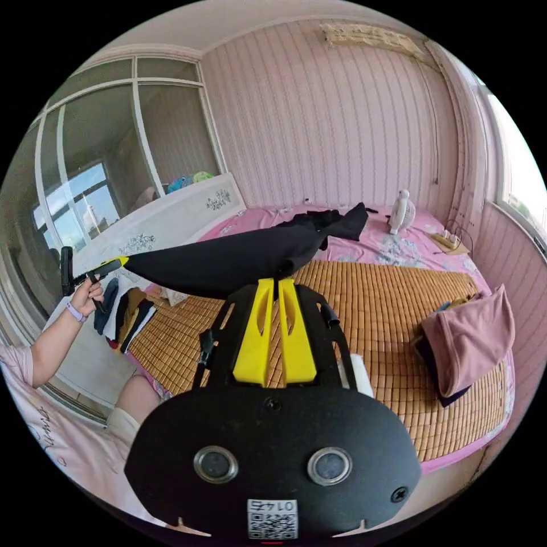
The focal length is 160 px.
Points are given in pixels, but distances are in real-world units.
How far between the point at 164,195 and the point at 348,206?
5.067 ft

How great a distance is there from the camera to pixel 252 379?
57 mm

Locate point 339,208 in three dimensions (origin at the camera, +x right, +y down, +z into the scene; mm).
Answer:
(572, -631, 1264)

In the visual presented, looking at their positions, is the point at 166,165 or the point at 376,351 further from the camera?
the point at 166,165

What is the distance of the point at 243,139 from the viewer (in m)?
1.210

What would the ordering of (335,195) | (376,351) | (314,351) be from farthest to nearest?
1. (335,195)
2. (376,351)
3. (314,351)

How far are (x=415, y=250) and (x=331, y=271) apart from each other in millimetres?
539

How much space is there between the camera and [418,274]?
21.38 inches

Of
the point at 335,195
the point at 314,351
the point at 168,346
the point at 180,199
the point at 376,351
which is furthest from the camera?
the point at 335,195

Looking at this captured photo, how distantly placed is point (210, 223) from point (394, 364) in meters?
1.537

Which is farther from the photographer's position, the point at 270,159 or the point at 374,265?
the point at 270,159

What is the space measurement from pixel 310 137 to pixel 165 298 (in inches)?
64.60

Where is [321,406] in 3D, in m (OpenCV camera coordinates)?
(0.016, 0.042, 0.043)

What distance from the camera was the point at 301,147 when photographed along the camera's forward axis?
1132 mm

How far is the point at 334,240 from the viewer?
85.6cm

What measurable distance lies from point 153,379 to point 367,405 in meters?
0.693

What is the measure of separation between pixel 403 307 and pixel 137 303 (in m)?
1.089

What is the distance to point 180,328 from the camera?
58.2 cm

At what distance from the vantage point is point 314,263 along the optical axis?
2.415 feet

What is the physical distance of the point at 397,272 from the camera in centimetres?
58.4

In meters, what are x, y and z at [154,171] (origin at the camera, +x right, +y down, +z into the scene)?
(-0.886, -0.807, 0.819)

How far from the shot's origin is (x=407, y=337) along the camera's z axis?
375 mm
